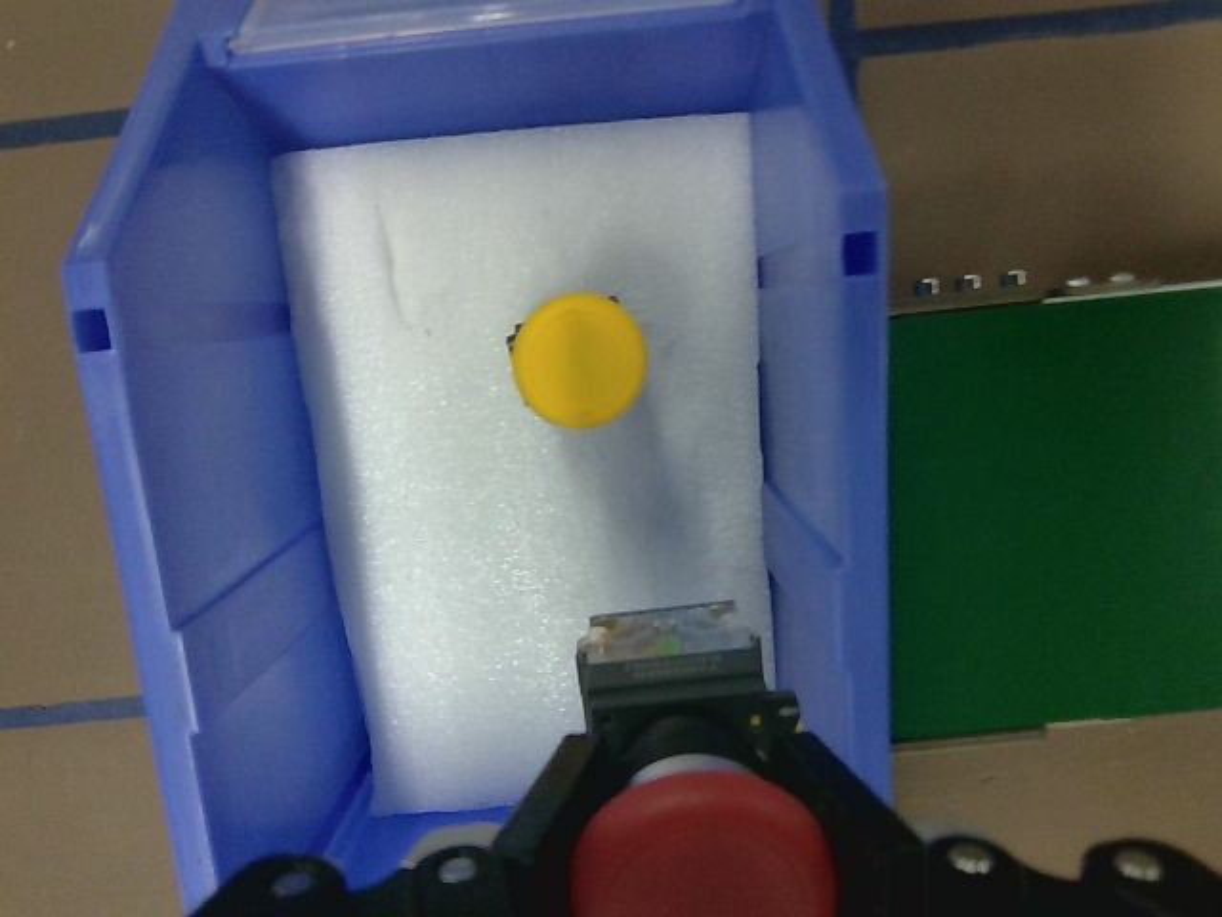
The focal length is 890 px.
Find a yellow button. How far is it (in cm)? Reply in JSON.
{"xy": [579, 352], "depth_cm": 25.0}
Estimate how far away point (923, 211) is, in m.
0.35
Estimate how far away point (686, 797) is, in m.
0.12
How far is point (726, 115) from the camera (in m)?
0.31
